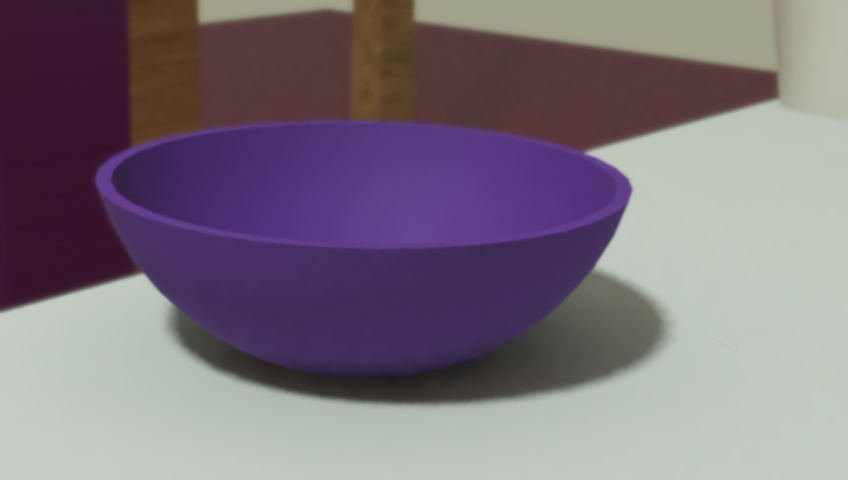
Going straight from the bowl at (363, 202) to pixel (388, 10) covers 2.441 metres.
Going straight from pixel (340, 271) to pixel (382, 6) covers 2.522 metres.
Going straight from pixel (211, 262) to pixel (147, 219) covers 0.015 metres.
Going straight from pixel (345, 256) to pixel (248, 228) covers 0.089 metres.
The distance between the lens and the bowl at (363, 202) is 0.349 metres.
